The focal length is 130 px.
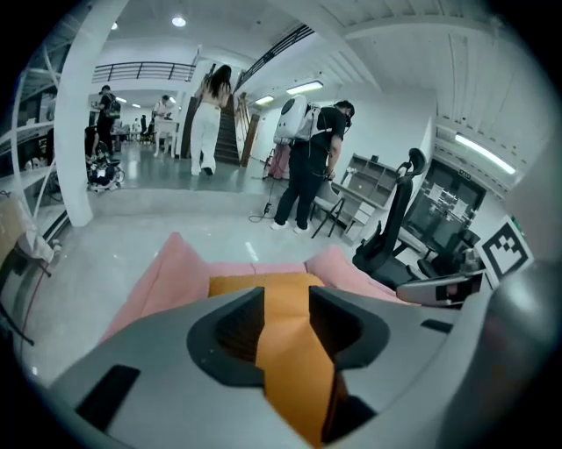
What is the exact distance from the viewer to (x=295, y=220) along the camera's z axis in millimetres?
1960

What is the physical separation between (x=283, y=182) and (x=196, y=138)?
1.754m

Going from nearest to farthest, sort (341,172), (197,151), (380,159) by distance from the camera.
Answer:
1. (197,151)
2. (380,159)
3. (341,172)

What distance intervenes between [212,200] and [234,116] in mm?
4068

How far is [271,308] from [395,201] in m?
0.779

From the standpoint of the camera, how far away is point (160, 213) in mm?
1100

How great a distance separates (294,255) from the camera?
4.339 feet

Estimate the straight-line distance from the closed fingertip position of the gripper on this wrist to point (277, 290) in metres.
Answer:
0.195

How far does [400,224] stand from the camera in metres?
0.555

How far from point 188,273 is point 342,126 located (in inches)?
54.74

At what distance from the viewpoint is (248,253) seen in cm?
115.2

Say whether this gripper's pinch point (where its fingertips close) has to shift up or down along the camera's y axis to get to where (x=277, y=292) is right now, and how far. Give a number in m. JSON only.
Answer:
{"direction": "down", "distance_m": 0.097}

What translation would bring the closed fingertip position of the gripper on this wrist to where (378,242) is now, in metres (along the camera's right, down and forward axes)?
(0.596, 0.063, 0.635)

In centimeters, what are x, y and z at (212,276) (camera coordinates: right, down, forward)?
(-22.2, 16.2, 36.5)

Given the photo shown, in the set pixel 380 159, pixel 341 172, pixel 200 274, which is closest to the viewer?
pixel 200 274

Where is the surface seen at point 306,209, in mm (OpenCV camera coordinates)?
(262, -176, 1490)

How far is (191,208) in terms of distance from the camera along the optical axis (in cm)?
127.9

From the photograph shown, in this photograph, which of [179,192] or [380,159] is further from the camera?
[380,159]

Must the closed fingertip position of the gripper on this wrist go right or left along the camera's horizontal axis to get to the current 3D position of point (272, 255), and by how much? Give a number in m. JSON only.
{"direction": "left", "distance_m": 0.114}

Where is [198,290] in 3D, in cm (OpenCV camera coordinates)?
(-18.4, 14.4, 24.0)

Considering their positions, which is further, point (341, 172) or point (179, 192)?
point (341, 172)

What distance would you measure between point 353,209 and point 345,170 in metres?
0.744

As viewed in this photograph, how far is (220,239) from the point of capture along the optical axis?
1.167 metres

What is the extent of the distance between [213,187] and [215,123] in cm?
88.5

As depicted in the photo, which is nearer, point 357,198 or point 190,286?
point 190,286

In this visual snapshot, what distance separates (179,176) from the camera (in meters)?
1.377

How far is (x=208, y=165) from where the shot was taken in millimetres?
1527
